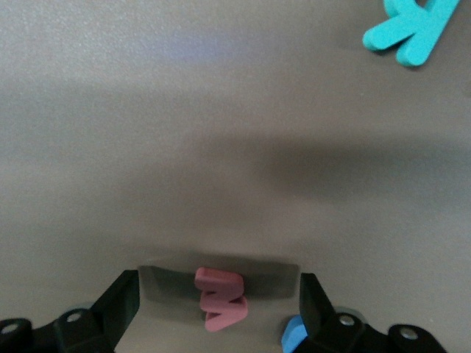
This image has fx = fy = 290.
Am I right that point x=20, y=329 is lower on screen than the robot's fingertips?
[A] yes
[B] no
A

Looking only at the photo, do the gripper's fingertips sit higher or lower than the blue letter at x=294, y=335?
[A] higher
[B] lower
A

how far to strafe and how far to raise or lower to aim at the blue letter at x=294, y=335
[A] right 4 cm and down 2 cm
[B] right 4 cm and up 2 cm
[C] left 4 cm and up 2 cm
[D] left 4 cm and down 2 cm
A

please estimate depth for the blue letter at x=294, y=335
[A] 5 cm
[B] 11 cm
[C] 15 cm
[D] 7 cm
C

